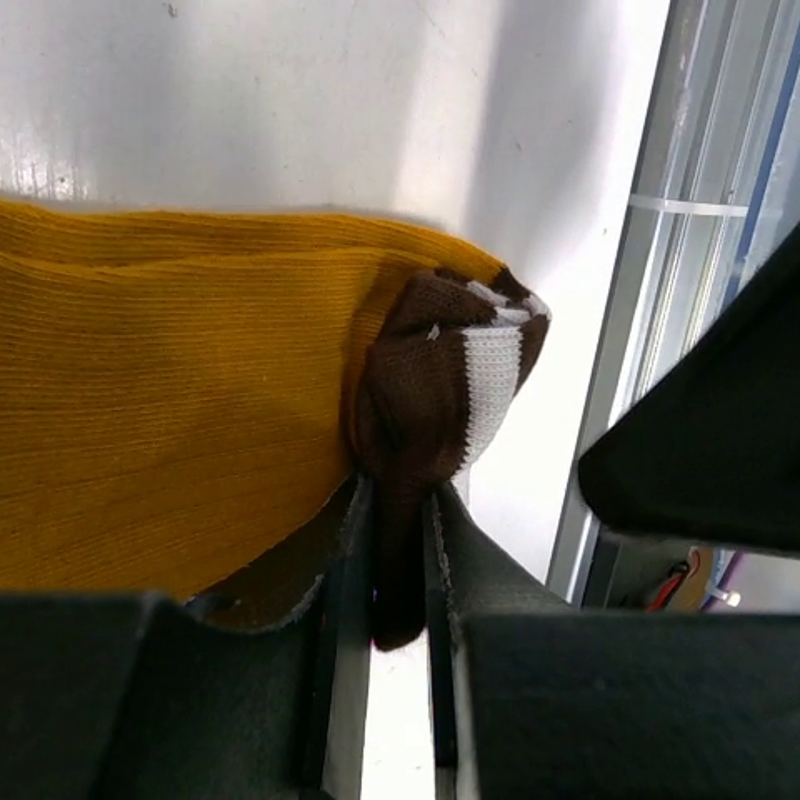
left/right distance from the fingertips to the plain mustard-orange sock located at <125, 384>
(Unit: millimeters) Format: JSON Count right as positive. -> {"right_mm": -42}
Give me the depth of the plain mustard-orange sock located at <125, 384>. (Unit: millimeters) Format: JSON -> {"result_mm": 103}
